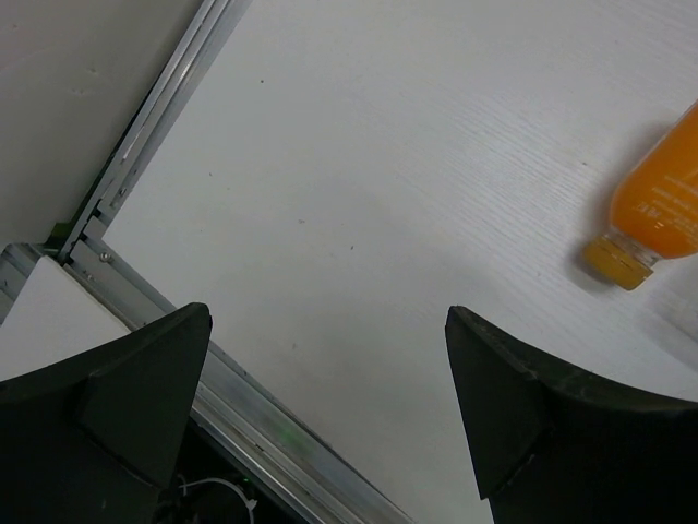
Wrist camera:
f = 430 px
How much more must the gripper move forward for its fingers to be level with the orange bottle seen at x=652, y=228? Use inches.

Looks like 3.8 in.

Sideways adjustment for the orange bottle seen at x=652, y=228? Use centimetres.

Approximately 19.0 cm right.

